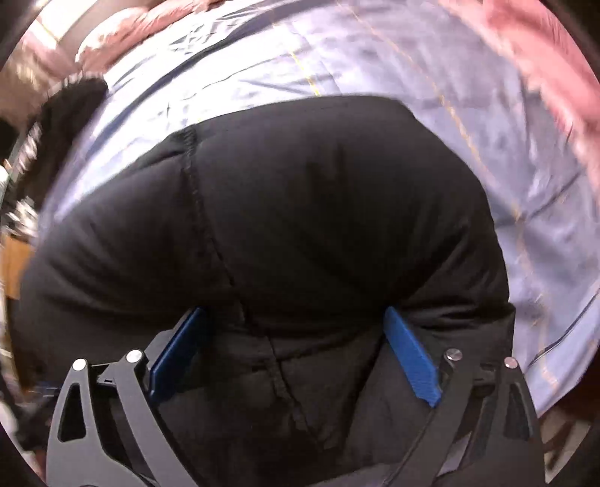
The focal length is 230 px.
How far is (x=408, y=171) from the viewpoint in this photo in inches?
3.68

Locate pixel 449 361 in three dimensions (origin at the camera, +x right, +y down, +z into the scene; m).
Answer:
(0.053, 0.041, 0.060)

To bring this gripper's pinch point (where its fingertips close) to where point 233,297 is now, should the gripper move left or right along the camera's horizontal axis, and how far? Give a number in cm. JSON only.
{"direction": "left", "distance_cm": 3.2}

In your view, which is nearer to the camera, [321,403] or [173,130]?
[321,403]

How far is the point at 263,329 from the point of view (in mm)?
113

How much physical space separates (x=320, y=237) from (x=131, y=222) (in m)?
0.098

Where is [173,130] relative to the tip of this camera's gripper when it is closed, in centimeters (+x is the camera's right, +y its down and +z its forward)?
(-19.9, -22.0, 17.0)

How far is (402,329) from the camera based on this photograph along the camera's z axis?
3.69 inches

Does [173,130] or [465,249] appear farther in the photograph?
[173,130]

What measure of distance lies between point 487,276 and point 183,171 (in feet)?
0.538

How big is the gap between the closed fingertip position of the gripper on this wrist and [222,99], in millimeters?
335

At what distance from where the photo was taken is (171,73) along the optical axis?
13.46 inches

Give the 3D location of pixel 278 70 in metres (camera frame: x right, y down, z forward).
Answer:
(-0.030, -0.282, 0.295)

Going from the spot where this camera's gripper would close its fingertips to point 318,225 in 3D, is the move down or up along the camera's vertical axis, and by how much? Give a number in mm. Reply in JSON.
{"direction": "up", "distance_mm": 45}

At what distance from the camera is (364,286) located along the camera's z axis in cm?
10.8

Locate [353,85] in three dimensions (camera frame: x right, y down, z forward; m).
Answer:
(0.081, -0.227, 0.266)

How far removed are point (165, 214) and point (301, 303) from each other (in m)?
0.080

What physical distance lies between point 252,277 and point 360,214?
2.22 inches

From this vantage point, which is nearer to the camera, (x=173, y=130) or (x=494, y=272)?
(x=494, y=272)

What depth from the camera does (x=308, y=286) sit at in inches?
4.18

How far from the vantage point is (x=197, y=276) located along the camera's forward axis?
0.350 feet

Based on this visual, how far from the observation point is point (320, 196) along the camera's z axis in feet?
0.318

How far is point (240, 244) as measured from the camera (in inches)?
4.01

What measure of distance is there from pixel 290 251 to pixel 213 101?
0.330m

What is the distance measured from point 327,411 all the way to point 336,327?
0.051m
